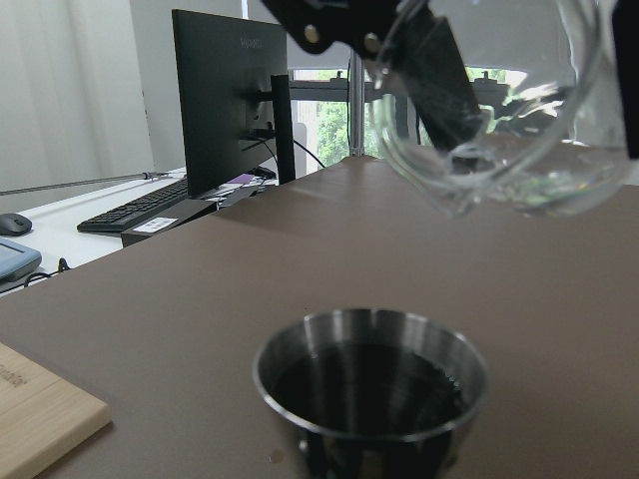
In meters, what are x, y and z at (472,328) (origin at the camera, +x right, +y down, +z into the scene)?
(0.162, 0.092, 0.494)

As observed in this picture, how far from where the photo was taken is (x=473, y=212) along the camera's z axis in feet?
2.79

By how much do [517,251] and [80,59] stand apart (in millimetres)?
2347

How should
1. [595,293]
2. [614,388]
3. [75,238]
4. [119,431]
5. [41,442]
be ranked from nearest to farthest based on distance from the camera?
[41,442] → [119,431] → [614,388] → [595,293] → [75,238]

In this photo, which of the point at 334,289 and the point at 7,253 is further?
the point at 7,253

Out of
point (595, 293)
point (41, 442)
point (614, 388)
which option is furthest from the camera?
point (595, 293)

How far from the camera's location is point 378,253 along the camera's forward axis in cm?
68.2

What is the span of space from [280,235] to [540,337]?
0.42 metres

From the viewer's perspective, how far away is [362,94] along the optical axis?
1.25 meters

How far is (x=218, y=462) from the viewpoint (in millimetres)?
337

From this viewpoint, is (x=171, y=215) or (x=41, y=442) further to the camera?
(x=171, y=215)

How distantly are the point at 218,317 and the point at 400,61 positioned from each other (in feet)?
1.19

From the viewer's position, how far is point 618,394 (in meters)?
0.39

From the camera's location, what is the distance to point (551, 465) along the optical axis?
32.8 centimetres

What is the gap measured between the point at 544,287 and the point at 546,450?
276mm

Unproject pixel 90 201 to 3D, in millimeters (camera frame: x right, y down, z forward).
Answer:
(-648, -116, 1309)

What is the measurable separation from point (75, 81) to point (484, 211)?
2227 mm

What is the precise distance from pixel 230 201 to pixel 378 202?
374mm

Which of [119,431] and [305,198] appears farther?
[305,198]

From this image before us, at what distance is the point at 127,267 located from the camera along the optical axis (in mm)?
652

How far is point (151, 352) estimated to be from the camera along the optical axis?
1.523 feet

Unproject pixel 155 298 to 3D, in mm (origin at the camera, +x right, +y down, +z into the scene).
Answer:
(-201, 69, 567)

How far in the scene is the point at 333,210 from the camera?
2.869 ft
